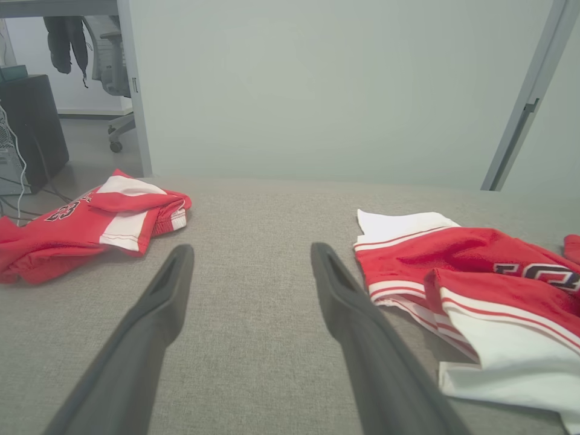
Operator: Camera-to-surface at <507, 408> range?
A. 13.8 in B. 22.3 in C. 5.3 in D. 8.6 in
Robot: D. 8.6 in
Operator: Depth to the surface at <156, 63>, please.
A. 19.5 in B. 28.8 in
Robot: B. 28.8 in
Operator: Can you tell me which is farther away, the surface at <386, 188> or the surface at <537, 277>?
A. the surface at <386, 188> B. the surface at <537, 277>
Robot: A. the surface at <386, 188>
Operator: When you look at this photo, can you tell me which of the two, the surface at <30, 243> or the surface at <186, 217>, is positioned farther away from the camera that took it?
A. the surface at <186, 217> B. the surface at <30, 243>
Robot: A. the surface at <186, 217>
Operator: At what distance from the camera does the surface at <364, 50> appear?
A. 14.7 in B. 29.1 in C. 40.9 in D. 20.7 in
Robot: B. 29.1 in
